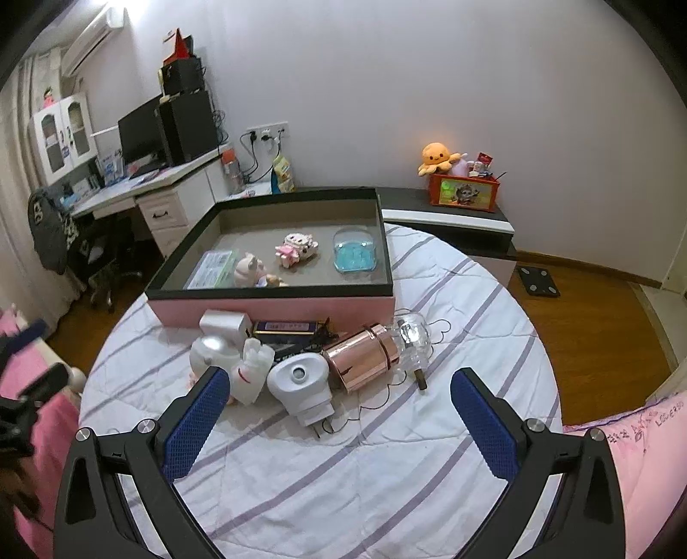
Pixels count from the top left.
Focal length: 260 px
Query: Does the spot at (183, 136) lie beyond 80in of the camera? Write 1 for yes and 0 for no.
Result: 0
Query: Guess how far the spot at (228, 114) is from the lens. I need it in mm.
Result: 1139mm
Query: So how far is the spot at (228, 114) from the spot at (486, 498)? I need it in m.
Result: 1.701m
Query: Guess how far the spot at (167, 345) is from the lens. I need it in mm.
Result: 262mm
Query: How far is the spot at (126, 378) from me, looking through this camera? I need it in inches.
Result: 8.8in
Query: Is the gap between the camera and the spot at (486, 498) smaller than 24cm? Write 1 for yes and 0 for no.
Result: 1
